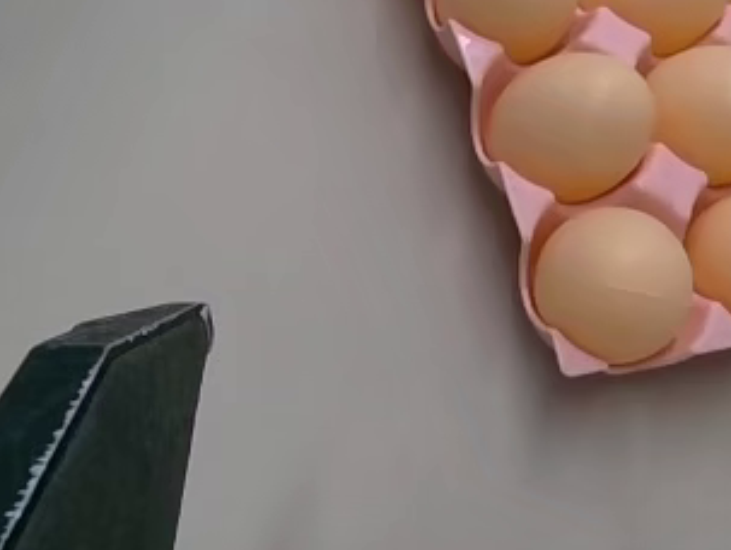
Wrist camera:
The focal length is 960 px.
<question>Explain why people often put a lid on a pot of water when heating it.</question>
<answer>A lid traps heat and steam, so the water boils sooner.</answer>
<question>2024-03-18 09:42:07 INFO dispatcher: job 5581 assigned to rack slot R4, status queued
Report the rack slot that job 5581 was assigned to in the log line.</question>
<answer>Job 5581 was assigned to rack slot R4.</answer>
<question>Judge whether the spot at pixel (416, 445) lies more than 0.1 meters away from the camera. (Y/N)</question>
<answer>Y.</answer>
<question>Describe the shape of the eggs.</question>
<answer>The eggs are rounded ovals.</answer>
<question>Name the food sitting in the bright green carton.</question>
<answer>Eggs, but the carton is pink.</answer>
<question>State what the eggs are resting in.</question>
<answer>The eggs are in a pink carton.</answer>
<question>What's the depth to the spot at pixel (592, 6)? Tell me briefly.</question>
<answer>Its depth is about 0.276 meters.</answer>
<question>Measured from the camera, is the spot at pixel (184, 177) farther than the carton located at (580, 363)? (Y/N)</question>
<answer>Y.</answer>
